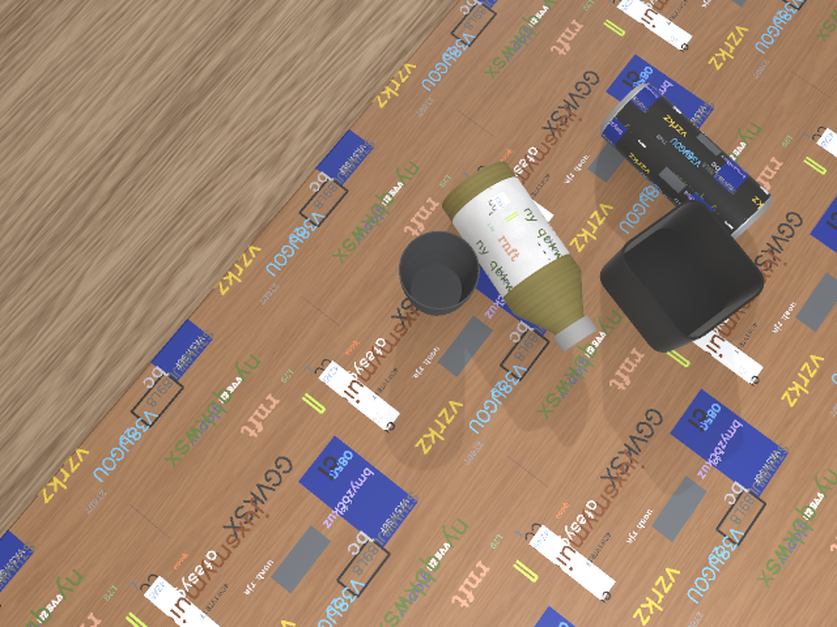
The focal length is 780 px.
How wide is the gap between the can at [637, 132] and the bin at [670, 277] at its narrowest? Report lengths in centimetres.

0.5 centimetres.

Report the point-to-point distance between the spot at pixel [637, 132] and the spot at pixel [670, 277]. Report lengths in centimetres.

11.6 centimetres.

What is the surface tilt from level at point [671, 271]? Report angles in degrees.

0°.

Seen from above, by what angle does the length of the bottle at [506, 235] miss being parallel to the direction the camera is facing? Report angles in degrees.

36°.

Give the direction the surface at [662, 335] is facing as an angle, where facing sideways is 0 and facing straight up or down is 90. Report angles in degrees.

0°.

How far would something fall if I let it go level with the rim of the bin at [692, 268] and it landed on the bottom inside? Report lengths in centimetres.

6.1 centimetres.

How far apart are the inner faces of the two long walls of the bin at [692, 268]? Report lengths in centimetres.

7.2 centimetres.

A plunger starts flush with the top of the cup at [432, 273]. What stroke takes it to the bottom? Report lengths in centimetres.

6.1 centimetres.

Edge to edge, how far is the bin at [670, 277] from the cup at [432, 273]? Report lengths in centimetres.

10.1 centimetres.

